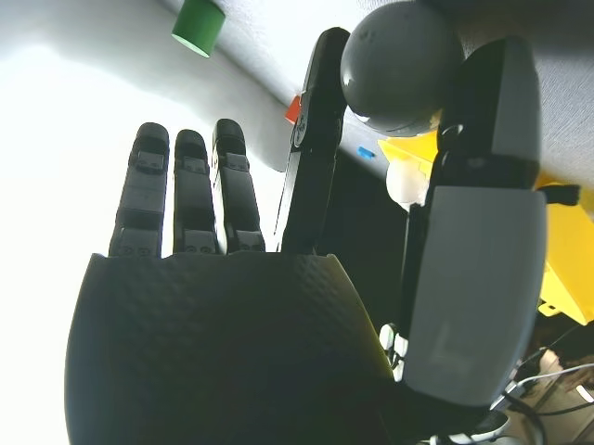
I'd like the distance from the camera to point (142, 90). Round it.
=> Approximately 0.38 m.
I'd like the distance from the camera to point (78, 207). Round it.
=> Approximately 0.38 m.
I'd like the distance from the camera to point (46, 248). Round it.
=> Approximately 0.37 m.
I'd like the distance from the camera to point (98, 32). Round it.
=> Approximately 0.32 m.
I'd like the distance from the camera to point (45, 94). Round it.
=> Approximately 0.31 m.
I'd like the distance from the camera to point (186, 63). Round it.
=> Approximately 0.40 m.
